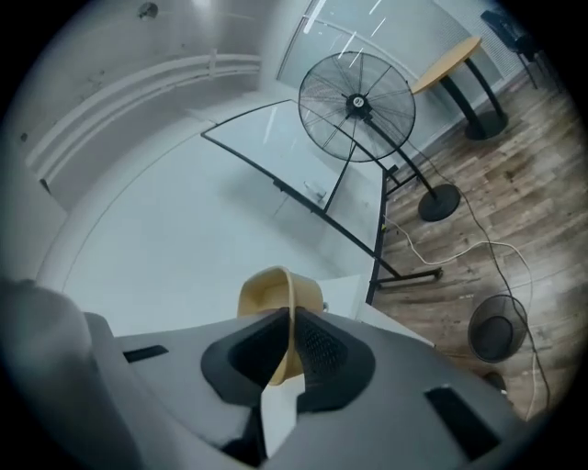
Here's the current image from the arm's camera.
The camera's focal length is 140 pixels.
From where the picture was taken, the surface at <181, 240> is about 27.6 inches away.
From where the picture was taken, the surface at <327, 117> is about 29.9 inches away.
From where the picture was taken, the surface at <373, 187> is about 66.4 inches away.
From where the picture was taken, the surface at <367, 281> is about 43.3 inches away.
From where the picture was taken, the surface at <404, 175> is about 62.3 inches away.
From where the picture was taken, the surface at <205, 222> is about 31.0 inches away.
